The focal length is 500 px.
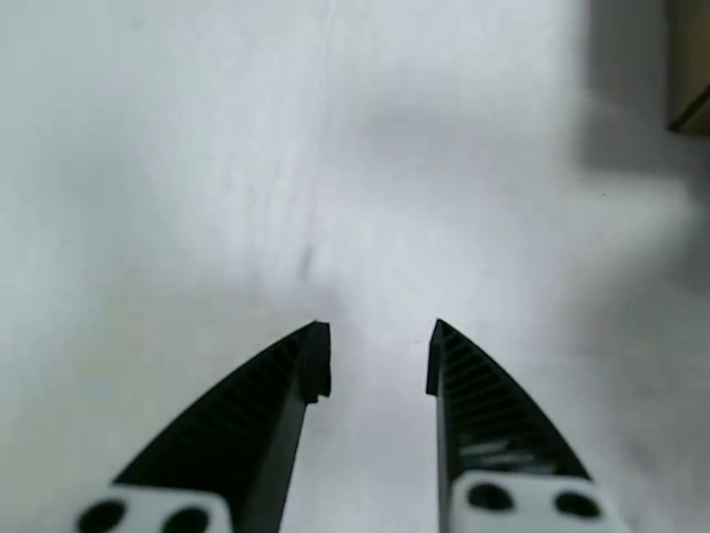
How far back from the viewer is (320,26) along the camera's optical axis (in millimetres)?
210

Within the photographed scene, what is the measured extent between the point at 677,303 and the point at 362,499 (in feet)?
0.393

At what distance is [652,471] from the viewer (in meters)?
0.151

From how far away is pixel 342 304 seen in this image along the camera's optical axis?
175 mm

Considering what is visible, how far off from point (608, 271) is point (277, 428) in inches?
5.05

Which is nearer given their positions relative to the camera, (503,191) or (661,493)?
(661,493)

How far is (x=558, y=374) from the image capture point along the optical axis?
162 millimetres

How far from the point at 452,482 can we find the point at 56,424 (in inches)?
6.01

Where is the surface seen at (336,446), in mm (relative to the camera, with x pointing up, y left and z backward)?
(-58, 6, -162)

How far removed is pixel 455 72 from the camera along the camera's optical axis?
19.7 cm

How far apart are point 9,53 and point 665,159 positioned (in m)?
0.275

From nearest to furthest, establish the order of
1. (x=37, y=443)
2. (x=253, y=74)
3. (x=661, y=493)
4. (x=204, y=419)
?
1. (x=204, y=419)
2. (x=661, y=493)
3. (x=37, y=443)
4. (x=253, y=74)

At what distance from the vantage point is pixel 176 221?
0.191 m

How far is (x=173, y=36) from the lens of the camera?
0.710 ft

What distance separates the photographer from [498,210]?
180mm

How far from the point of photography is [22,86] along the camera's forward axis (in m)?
0.217

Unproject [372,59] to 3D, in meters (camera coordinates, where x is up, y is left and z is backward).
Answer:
(0.084, -0.007, -0.203)

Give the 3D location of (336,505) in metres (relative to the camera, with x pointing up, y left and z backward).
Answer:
(-0.075, 0.006, -0.157)

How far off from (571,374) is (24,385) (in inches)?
7.41

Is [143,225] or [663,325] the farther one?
[143,225]

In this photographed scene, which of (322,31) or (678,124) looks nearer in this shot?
(678,124)

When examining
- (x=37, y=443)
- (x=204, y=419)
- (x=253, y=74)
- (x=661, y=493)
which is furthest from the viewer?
(x=253, y=74)
